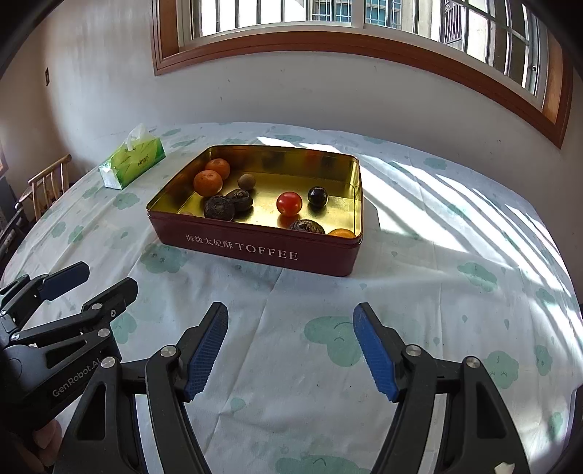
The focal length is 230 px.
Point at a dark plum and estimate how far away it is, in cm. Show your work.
Pixel: (317, 197)
Edges: (317, 186), (317, 208)
Size in pixels = 208 - 186 = 22 px
True size ≈ 2.9 cm
Depth = focal length × true size / size in pixels = 230 × 2.9 / 22 = 30.3 cm
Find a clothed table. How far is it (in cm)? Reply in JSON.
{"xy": [419, 310], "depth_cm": 18.7}
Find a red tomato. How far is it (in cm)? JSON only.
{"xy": [289, 203], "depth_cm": 26.3}
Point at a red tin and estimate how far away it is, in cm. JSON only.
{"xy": [262, 252], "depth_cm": 21.7}
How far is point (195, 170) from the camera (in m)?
0.303
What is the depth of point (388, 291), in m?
0.204
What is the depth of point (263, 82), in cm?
56.2
